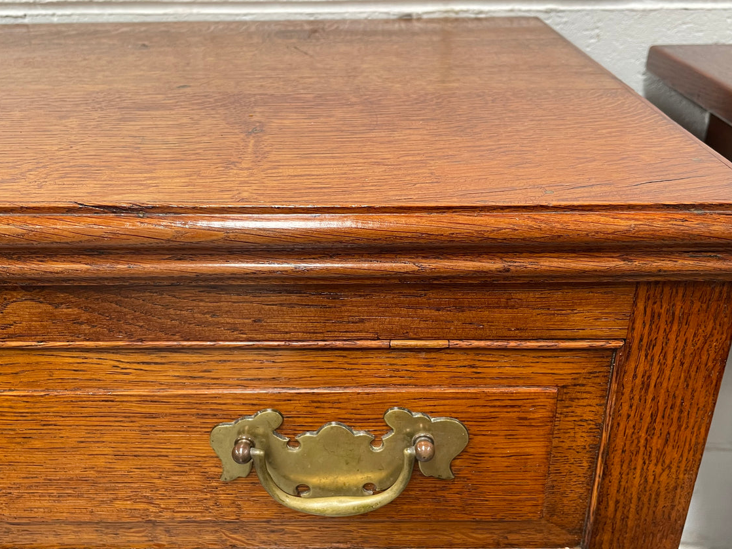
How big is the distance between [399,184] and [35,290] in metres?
0.18

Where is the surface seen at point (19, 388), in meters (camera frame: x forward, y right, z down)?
(0.34, -0.18, 0.06)

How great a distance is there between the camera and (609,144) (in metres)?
0.35

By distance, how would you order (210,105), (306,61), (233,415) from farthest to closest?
(306,61)
(210,105)
(233,415)

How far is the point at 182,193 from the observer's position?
0.29 metres

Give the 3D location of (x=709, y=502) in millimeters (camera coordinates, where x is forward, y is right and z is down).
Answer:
(952, 485, 323)

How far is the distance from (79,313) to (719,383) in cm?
32

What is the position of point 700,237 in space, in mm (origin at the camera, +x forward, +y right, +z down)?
(282, 140, -16)

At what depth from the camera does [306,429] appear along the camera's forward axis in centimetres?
36

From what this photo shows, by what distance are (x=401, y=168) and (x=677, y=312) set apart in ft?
0.49

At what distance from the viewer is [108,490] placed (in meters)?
0.37

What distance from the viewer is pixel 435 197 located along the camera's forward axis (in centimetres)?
29

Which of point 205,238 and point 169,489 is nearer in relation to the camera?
point 205,238

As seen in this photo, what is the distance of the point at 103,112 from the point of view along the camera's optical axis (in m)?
0.40

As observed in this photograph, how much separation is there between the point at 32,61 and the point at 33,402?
31cm

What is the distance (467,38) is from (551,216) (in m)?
0.38

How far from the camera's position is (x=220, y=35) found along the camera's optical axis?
629 mm

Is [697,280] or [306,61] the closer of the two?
[697,280]

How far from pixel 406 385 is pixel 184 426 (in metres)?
0.12

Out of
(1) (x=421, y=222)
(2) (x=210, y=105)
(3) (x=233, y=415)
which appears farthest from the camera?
(2) (x=210, y=105)

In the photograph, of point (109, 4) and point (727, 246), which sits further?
point (109, 4)

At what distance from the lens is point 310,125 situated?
0.38 metres

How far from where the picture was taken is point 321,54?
552 millimetres
